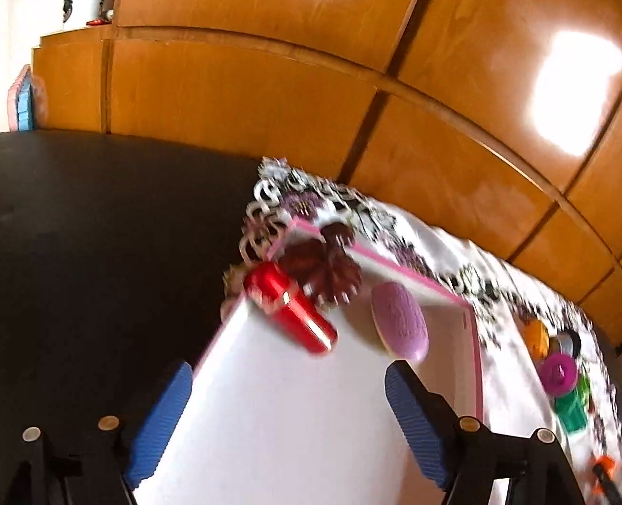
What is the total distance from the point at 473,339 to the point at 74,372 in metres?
0.306

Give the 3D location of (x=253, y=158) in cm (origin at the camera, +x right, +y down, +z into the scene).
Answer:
(-7.5, -12.6, 37.5)

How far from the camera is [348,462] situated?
0.471 ft

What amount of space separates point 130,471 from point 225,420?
0.346 ft

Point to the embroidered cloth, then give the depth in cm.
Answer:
(506,355), 26.0 cm

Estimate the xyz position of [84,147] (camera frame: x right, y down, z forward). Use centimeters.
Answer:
(-31.0, -15.9, 30.4)

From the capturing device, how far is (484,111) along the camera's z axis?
325 millimetres

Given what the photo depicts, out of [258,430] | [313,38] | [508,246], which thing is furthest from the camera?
[508,246]

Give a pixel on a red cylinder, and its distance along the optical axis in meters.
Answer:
(290, 310), 0.172 meters

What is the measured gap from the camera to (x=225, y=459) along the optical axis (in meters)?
0.125

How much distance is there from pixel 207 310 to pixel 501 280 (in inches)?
16.09

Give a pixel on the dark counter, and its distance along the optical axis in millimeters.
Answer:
[51,259], 174 millimeters

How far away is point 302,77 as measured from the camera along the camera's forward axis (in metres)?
0.325

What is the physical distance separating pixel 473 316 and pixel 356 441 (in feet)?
0.514

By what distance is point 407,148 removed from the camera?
1.251ft

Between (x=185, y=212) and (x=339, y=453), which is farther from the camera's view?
(x=185, y=212)

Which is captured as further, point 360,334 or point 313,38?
point 313,38

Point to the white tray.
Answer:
(290, 427)

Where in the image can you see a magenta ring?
[557,373]

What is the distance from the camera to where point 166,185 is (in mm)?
284

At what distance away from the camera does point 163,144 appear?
13.86 inches

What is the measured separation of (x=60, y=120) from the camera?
1.097ft
